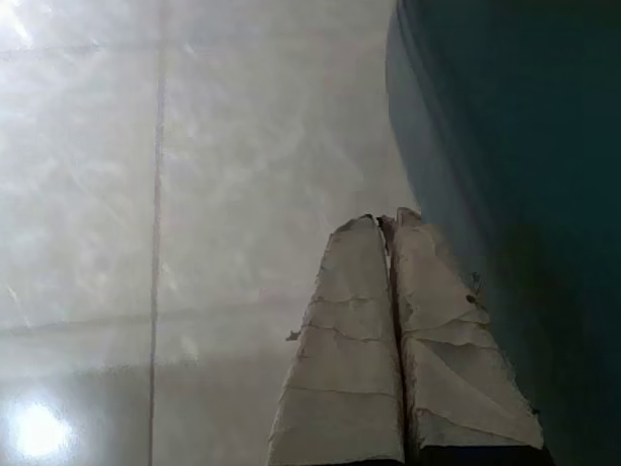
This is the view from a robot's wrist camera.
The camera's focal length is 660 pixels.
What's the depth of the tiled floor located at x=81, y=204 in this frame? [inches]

roughly 39.0 inches

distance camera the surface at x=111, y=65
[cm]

roughly 120.4 centimetres

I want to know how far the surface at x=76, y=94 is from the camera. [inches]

roughly 45.4 inches

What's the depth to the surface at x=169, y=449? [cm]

roughly 74.9 centimetres

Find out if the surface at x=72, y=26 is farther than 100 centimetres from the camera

yes

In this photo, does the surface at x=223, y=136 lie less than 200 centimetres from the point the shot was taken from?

yes

